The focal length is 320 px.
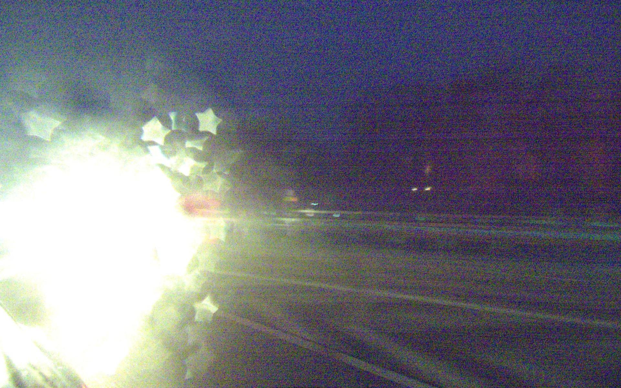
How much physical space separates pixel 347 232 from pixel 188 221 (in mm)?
10084

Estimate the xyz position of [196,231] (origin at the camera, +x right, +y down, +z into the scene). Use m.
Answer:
(-6.58, 2.27, 19.36)

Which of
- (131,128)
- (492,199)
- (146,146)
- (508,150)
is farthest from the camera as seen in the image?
(146,146)

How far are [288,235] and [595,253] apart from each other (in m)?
12.4

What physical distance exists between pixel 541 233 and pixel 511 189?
895 inches

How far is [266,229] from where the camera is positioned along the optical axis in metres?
16.8

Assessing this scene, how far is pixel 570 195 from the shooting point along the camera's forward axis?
29.8 m

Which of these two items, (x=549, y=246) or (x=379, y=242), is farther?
(x=379, y=242)

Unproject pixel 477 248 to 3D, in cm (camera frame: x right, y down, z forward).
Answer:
(674, 211, 1264)

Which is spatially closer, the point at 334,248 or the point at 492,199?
the point at 334,248

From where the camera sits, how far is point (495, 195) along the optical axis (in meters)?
32.6

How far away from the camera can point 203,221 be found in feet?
62.0

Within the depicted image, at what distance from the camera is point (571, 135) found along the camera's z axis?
38.7 m

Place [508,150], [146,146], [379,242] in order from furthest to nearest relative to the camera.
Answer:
[146,146], [508,150], [379,242]

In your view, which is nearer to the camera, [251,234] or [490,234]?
[490,234]

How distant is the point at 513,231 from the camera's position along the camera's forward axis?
12.0 metres

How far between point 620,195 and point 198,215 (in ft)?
128

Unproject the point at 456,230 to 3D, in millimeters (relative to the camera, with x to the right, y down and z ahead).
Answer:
(6011, 1429, 12823)

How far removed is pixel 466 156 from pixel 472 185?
518cm

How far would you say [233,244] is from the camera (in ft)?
43.9

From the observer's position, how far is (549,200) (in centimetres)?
2896

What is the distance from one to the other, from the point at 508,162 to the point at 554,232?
29.8 m

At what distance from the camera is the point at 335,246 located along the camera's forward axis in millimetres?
13501
